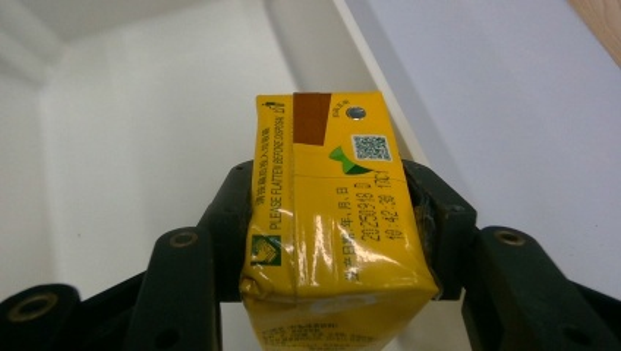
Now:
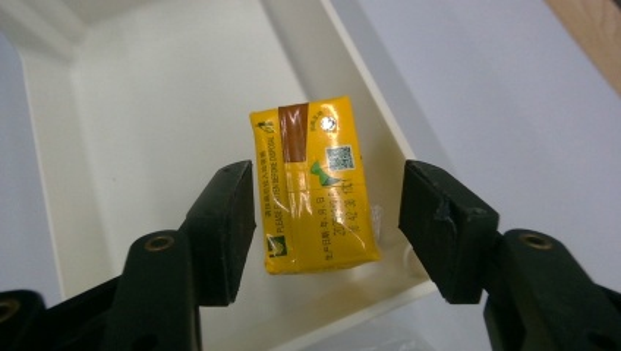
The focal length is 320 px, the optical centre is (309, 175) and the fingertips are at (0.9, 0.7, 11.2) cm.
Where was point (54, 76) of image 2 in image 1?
[19, 101]
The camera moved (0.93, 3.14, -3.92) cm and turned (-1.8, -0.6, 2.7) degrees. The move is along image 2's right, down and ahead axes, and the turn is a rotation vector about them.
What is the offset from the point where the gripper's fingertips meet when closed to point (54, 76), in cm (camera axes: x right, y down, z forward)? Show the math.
Match in image 1: (19, 101)
Lens distortion: small
Corrected for the turn = (19, 101) rotated by (1.8, 0.6, -2.7) degrees = (20, 105)
Parallax in x = 20 − 54 = -34 px
Pixels from centre = 20 − 309 = -289 px
Depth = (focal length × move right − pixels from centre × move ahead) ÷ parallax = (320 × 0.93 − (-289) × (-3.92)) ÷ (-34) = (297.6 − 1132.88) ÷ (-34) = -835.28 ÷ (-34) = 24.6 cm
Right of the camera ≈ -19.9 cm
Down from the camera ≈ -7.6 cm
From the fingertips = (right, down, depth) − fingertips = (-19.9, -7.6, 24.6) − (0.9, 0.7, 11.2) = (-20.8, -8.3, 13.4) cm
Would closing now pinch that exact spot? no
